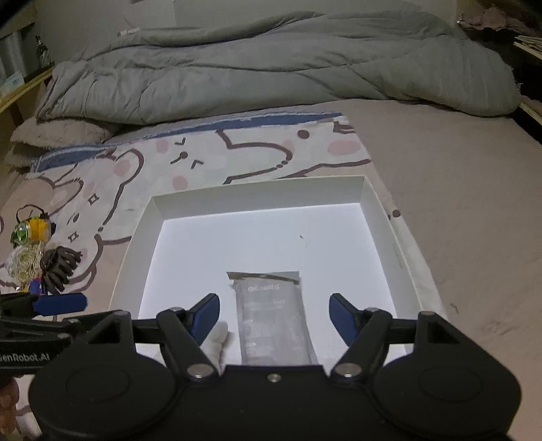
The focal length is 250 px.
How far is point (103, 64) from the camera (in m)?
0.57
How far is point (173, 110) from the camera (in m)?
0.60
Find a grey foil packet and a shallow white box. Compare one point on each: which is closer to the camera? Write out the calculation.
Grey foil packet: pixel (273, 319), depth ≈ 23.7 cm
Shallow white box: pixel (260, 199), depth ≈ 35.4 cm
Comparison: 23.7 < 35.4
Closer to the camera: grey foil packet
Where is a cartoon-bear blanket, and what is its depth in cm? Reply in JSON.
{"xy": [203, 159], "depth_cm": 45.7}
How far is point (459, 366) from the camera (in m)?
0.05
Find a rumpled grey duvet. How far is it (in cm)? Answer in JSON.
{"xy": [271, 64], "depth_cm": 58.1}
